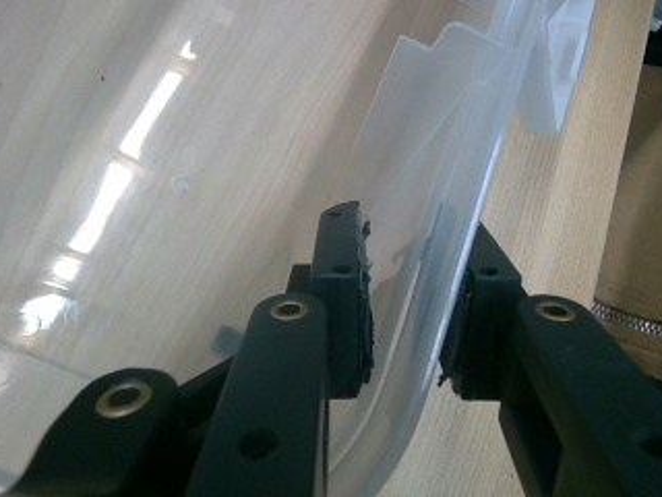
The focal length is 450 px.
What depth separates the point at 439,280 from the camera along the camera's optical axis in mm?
82

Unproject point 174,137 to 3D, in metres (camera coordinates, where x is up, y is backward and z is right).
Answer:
(0.042, -0.173, -0.059)

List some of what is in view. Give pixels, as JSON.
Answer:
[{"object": "curved tub wall", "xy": [420, 280]}]

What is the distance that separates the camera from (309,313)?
7.5 cm

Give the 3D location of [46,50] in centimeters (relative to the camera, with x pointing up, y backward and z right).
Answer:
(7.5, -17.5, -10.7)

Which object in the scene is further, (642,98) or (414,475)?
(642,98)

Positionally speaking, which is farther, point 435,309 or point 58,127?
point 58,127

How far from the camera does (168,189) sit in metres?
0.168

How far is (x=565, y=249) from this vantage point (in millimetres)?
186

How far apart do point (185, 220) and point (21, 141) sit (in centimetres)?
6.3

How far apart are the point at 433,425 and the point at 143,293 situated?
0.368 feet

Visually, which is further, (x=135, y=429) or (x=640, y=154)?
(x=640, y=154)

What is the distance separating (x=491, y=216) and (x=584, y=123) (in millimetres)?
71

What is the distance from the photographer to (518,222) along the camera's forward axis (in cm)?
18.7

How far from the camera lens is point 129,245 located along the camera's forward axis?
0.528 feet

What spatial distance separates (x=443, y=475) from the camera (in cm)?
15.6

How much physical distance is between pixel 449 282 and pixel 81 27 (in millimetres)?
179

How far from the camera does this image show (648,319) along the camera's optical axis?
18.9 cm
